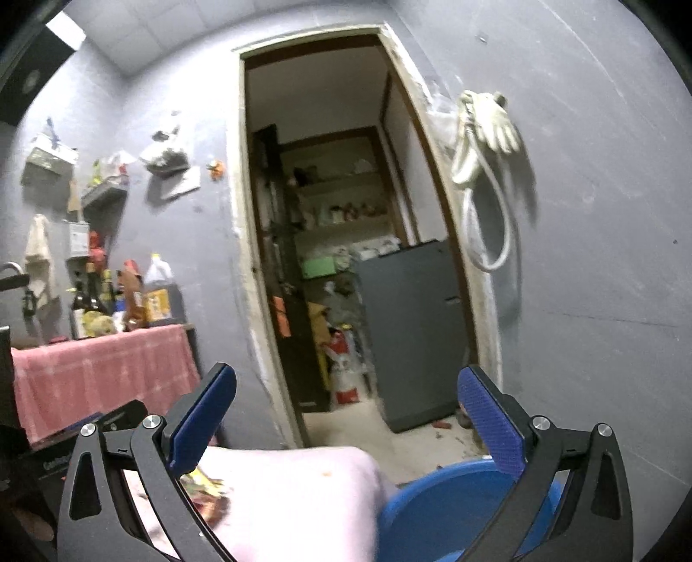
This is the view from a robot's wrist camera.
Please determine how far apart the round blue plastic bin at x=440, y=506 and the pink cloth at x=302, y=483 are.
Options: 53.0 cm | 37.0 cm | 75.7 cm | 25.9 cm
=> 25.9 cm
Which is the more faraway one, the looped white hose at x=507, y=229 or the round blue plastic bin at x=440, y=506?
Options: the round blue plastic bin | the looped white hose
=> the looped white hose
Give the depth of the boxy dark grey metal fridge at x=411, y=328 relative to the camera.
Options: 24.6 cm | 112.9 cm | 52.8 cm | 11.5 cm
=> 112.9 cm
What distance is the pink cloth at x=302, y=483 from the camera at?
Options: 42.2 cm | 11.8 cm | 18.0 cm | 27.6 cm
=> 27.6 cm
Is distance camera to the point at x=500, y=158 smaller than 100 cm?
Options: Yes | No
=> Yes
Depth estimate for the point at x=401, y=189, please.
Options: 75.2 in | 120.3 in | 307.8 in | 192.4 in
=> 75.2 in
